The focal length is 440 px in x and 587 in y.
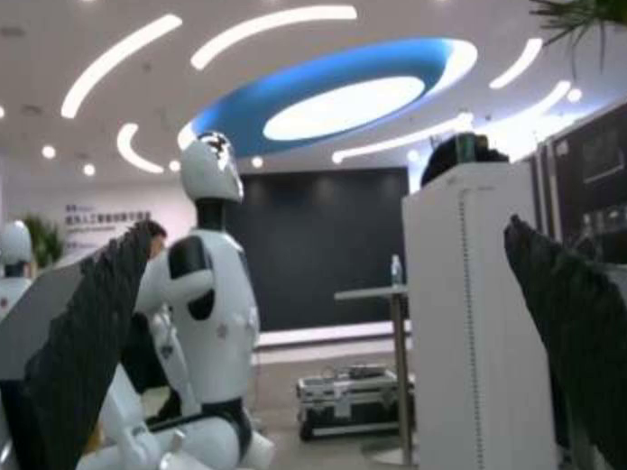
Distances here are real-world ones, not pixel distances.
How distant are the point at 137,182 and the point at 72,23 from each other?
228.0 centimetres

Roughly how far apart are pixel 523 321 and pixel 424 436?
0.672 m

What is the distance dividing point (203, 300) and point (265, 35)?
12.833 feet

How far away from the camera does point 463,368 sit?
1.642 meters

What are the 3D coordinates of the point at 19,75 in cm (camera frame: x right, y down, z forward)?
(-336.1, -137.0, 486.1)

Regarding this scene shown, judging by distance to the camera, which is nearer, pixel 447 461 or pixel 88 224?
pixel 447 461

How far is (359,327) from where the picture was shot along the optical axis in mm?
5857

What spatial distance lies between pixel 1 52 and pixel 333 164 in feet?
13.100

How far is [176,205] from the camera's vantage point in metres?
6.429

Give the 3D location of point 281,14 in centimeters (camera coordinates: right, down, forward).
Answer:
(-34.4, -170.6, 456.3)

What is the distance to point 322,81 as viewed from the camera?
5402 millimetres

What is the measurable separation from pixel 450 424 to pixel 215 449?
980 millimetres

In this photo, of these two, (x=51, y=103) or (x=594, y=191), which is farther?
(x=51, y=103)

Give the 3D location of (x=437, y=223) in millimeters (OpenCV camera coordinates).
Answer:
(495, -35, 1802)

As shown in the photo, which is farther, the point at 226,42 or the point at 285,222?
the point at 285,222

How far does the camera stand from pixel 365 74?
534.5 centimetres

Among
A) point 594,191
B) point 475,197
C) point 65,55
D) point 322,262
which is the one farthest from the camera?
point 322,262

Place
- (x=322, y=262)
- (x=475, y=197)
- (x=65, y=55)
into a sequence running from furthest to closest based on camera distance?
(x=322, y=262) > (x=65, y=55) > (x=475, y=197)

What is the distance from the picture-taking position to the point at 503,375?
61.37 inches

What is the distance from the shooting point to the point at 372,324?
19.277 ft

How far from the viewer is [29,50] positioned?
15.013 ft

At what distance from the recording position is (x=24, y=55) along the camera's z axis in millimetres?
4616

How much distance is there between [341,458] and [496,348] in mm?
1488
